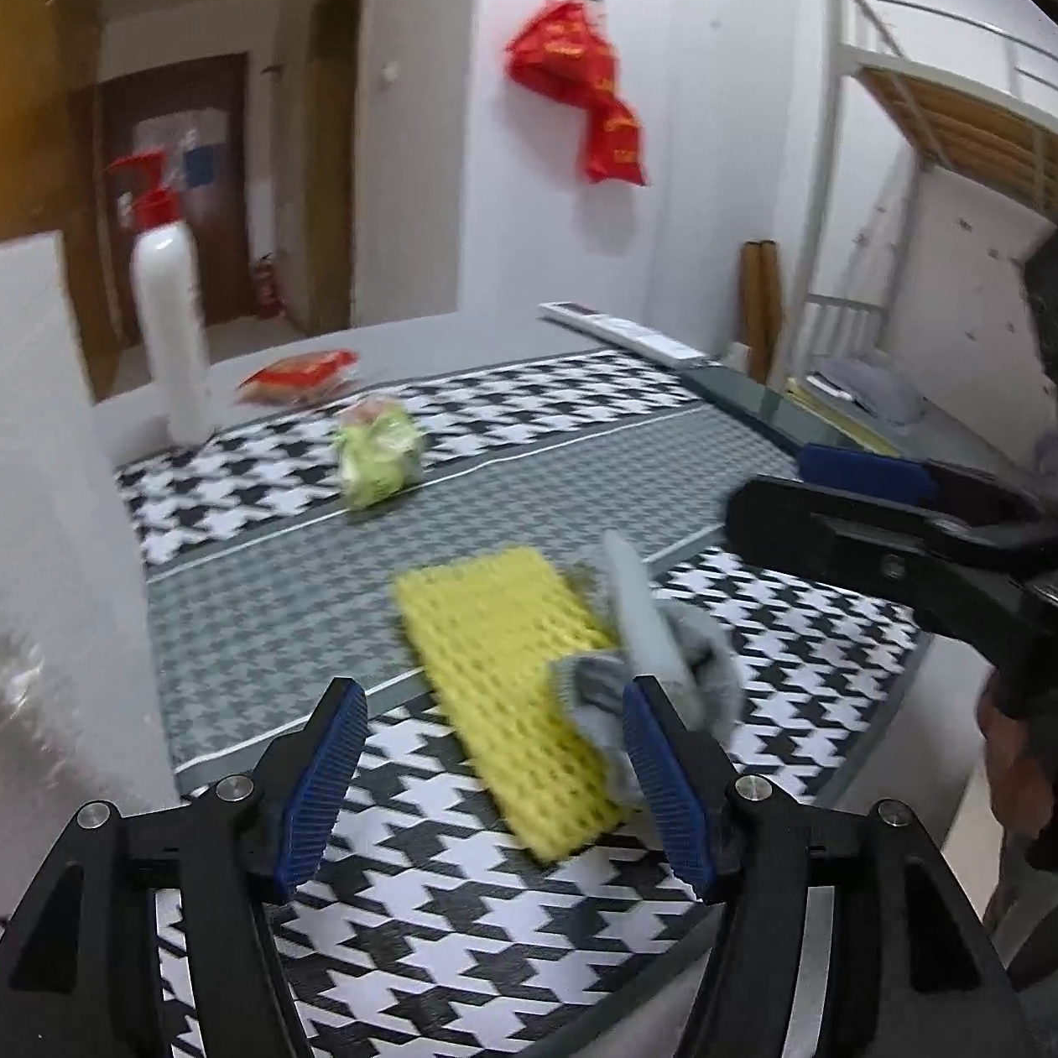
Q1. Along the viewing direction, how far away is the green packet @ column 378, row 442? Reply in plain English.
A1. From the viewpoint of this photo, the green packet @ column 378, row 442 is 0.245 metres away.

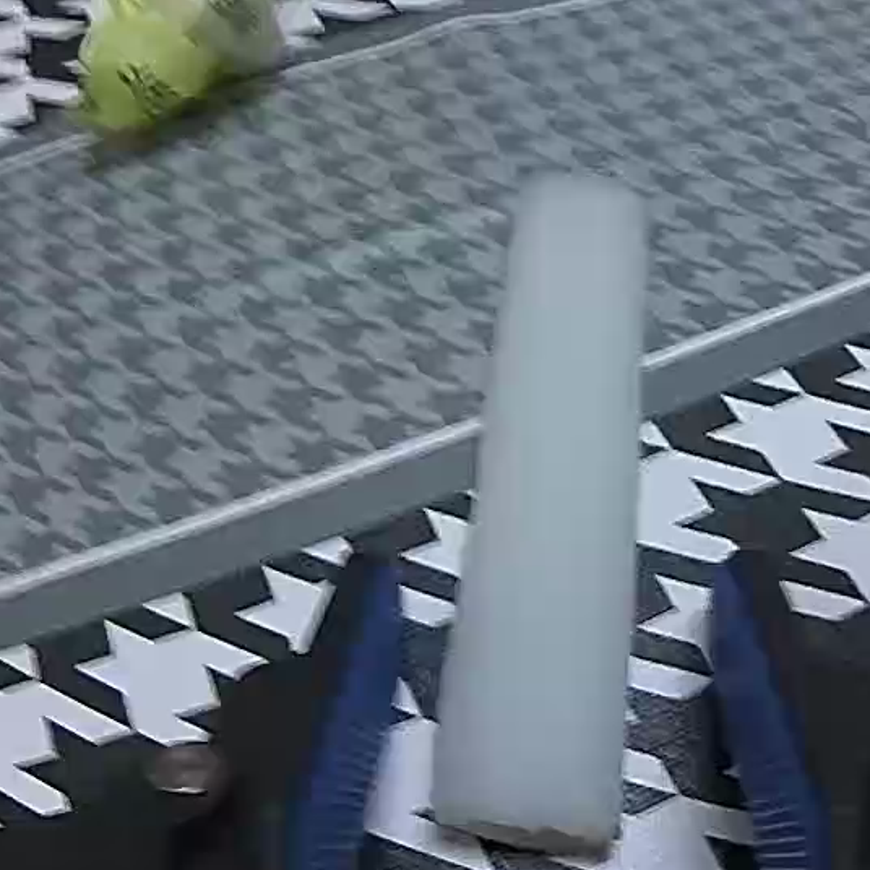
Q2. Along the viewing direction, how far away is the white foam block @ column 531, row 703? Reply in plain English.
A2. From the viewpoint of this photo, the white foam block @ column 531, row 703 is 0.112 metres away.

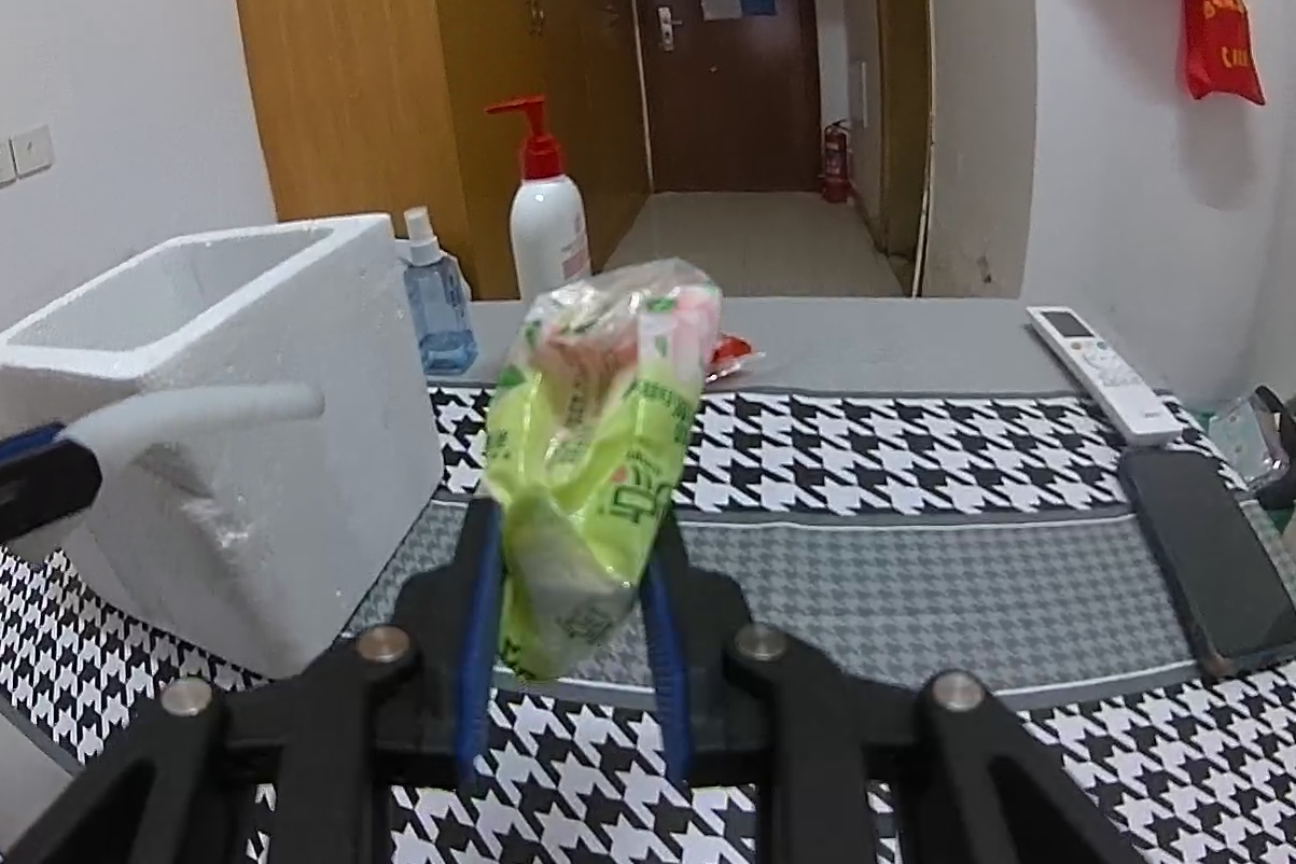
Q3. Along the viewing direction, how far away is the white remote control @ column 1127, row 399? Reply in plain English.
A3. From the viewpoint of this photo, the white remote control @ column 1127, row 399 is 0.318 metres away.

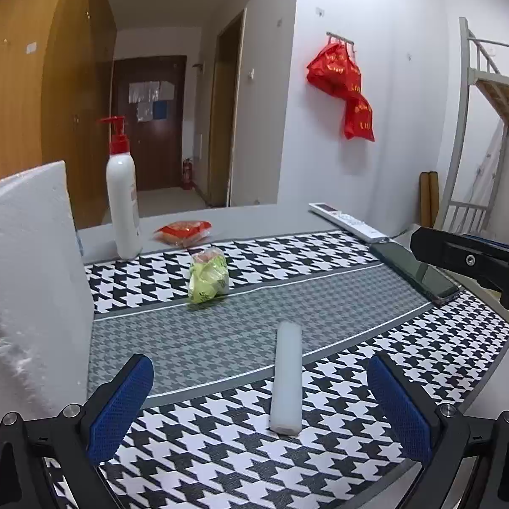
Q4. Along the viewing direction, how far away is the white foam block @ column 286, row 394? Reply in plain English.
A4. From the viewpoint of this photo, the white foam block @ column 286, row 394 is 0.175 metres away.

